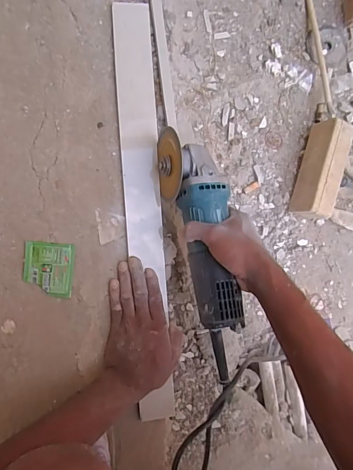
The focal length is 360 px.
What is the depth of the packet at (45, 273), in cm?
50.8
